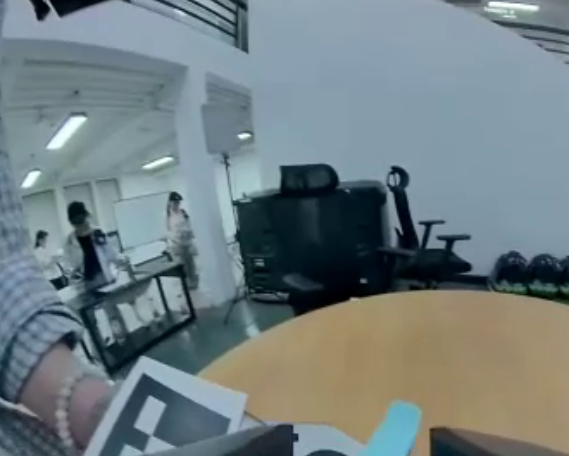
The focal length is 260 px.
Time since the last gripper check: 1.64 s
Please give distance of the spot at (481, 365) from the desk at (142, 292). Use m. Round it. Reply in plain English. roughly 2.6 m
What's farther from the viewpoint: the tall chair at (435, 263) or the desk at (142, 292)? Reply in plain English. The desk lies farther out.
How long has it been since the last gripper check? It has been 1.64 seconds since the last gripper check.
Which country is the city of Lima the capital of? Lima is the capital of Peru.
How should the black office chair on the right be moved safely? Hold it firmly by the backrest and push it slowly, keeping it clear of the table.
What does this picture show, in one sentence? It shows a workspace seen from over a round wooden table, with black office chairs and several people in the background.
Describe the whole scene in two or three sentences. A round wooden table fills the lower part of the view, with a person's arm in a checked sleeve on the left near a black and white printed marker. Behind it are black office chairs against a pale wall. Further back on the left, a few people stand around a table in a bright room with ceiling lights and a whiteboard.
